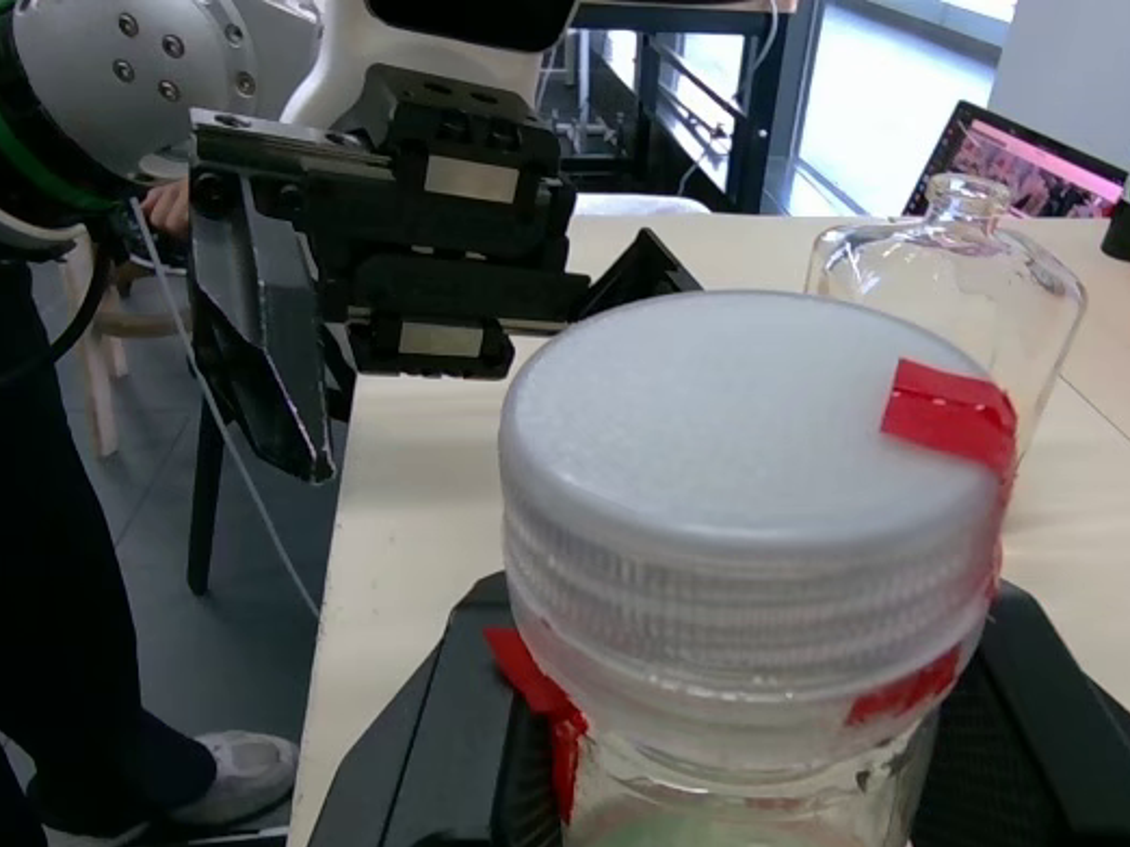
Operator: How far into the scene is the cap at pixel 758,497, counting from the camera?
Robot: That's 2.2 in.
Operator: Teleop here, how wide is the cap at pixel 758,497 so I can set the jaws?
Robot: I'd say 1.4 in.
